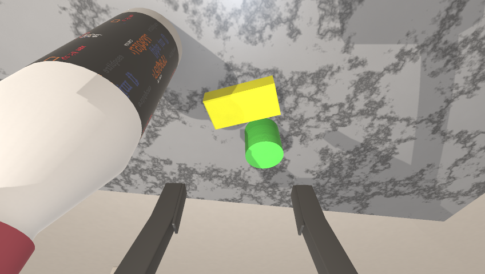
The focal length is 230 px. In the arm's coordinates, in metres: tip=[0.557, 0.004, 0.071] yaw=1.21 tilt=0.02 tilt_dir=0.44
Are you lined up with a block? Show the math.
Block: pixel (242, 103)
Going straight down, the gripper lands at: (238, 104)
Error right in the image ≈ 0.003 m
Error up in the image ≈ 0.002 m
Image right, in the arm's axes = (cos(yaw), sin(yaw)) = (cos(1.21), sin(1.21)) = (0.353, 0.936)
Image up, in the arm's axes = (-sin(yaw), cos(yaw)) = (-0.936, 0.353)
Move = error right × image right + error up × image up = 0.003 × (0.353, 0.936) + 0.002 × (-0.936, 0.353) = (-0.001, 0.004) m
New position = tip + move = (0.557, 0.004) + (-0.001, 0.004) = (0.556, 0.008) m
Distance to move = √((-0.001)² + 0.004²) = 0.004 m
Lined up (within 0.02 m)? 0.004 < 0.02, so yes
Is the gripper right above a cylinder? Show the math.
Cylinder: pixel (263, 144)
Going straight down, the gripper lands at: (238, 104)
Error right in the image ≈ 0.023 m
Error up in the image ≈ -0.030 m
Image right, in the arm's axes = (cos(yaw), sin(yaw)) = (cos(1.21), sin(1.21)) = (0.353, 0.936)
Image up, in the arm's axes = (-sin(yaw), cos(yaw)) = (-0.936, 0.353)
Move = error right × image right + error up × image up = 0.023 × (0.353, 0.936) + (-0.030) × (-0.936, 0.353) = (0.036, 0.011) m
New position = tip + move = (0.557, 0.004) + (0.036, 0.011) = (0.593, 0.015) m
Distance to move = √(0.036² + 0.011²) = 0.038 m
Lined up (within 0.02 m)? 0.038 ≥ 0.02, so no
